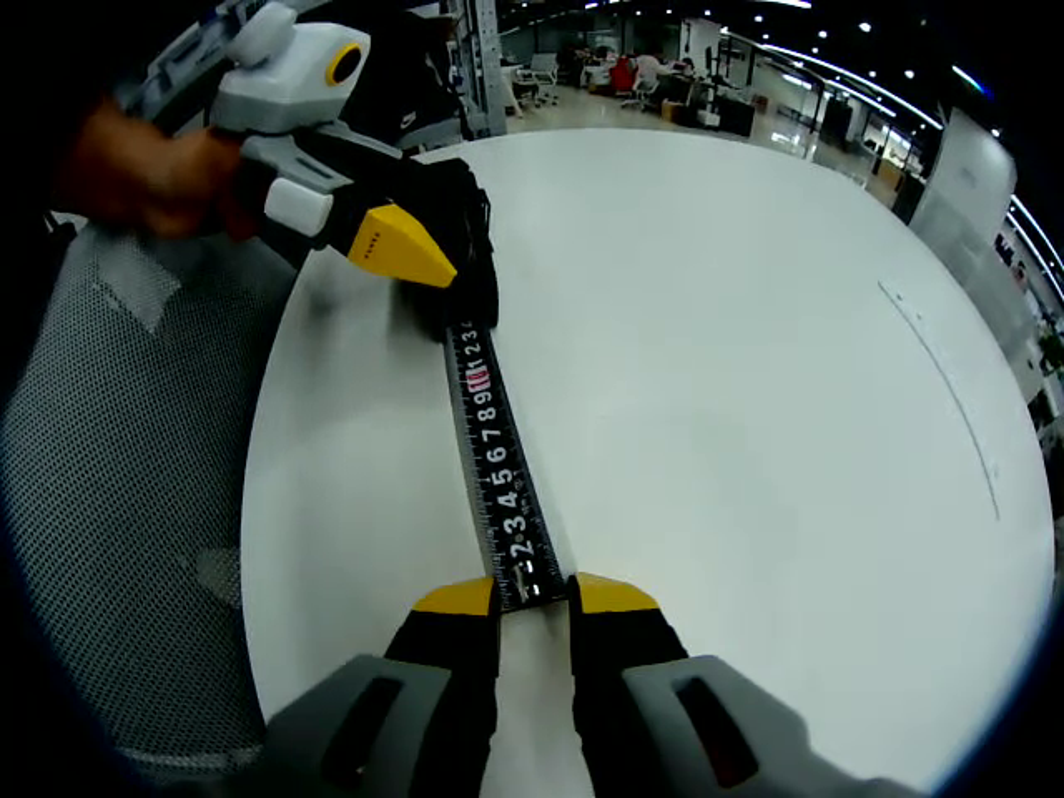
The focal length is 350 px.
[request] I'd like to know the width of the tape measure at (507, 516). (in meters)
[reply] Approximately 0.024 m
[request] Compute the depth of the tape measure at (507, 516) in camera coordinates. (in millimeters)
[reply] Approximately 123 mm
